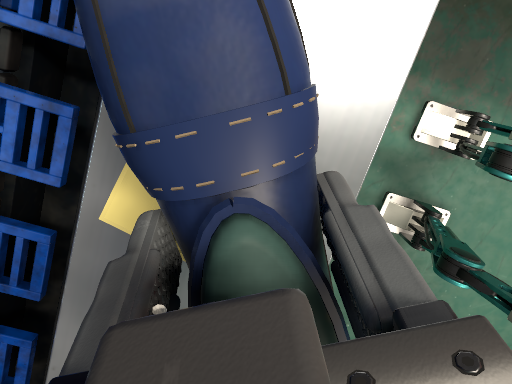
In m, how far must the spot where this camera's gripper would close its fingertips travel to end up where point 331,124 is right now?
0.118

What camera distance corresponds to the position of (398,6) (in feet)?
0.745

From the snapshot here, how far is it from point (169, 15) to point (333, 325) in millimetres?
116

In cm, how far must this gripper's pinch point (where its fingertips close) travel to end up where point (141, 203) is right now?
12.6

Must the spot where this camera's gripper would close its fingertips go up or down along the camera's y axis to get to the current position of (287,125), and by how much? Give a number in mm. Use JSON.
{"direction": "up", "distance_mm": 33}

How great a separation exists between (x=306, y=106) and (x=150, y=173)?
0.189ft

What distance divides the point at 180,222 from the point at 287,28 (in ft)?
0.255

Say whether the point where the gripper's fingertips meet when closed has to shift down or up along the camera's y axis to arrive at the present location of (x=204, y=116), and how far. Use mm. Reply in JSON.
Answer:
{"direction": "up", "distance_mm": 36}

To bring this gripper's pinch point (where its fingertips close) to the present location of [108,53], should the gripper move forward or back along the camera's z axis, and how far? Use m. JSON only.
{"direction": "back", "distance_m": 0.031}

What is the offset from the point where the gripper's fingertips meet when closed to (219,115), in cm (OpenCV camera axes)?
(-0.7, -3.6, -3.8)

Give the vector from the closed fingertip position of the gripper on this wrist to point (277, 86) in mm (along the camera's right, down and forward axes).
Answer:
(12, -47, -32)

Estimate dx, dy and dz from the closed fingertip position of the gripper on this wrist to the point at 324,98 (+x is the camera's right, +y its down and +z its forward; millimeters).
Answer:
(49, -72, 84)

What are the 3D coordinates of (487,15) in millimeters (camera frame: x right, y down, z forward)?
(611, -466, 989)

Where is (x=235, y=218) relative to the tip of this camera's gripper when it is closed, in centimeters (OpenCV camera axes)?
(-0.1, -0.4, -4.8)

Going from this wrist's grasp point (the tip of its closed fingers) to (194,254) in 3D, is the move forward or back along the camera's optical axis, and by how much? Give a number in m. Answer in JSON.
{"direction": "back", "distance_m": 0.043}

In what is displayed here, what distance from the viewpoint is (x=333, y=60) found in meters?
0.235

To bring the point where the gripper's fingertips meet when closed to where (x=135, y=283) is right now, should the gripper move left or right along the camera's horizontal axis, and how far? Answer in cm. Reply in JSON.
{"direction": "left", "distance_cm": 3.2}

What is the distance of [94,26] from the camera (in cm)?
12.9

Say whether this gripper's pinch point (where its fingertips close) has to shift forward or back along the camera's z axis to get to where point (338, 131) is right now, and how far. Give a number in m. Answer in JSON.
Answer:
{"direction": "forward", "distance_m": 0.091}

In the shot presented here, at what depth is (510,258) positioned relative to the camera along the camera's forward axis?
120.3 centimetres
